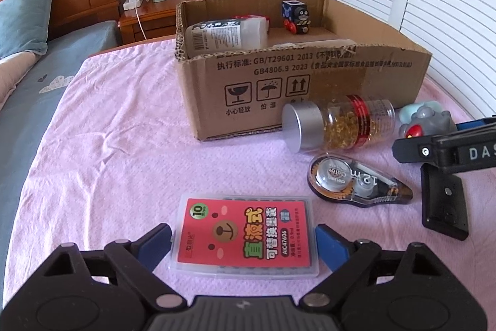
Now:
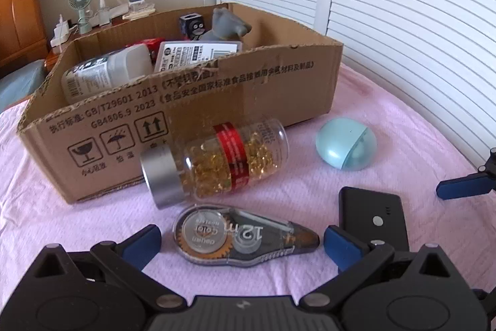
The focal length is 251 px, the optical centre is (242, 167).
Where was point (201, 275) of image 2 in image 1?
[329, 208]
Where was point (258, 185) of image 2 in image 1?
[368, 149]
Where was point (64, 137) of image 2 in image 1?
[226, 76]
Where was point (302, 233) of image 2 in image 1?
[403, 187]
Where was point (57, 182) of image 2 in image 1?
[199, 116]
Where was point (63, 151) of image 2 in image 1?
[219, 88]
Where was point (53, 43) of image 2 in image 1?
[126, 6]
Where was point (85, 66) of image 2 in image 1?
[214, 24]
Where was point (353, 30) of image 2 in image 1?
[422, 40]
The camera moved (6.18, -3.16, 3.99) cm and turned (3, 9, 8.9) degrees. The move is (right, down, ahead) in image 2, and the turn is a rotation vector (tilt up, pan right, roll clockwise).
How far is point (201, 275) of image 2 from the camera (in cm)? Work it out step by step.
Match in image 1: (329, 208)
Lens distortion: too large to triangulate
Depth by eye: about 13.3 cm
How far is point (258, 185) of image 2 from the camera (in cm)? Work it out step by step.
Match in image 1: (368, 149)
Lens distortion: too large to triangulate
Depth by eye: about 17.7 cm
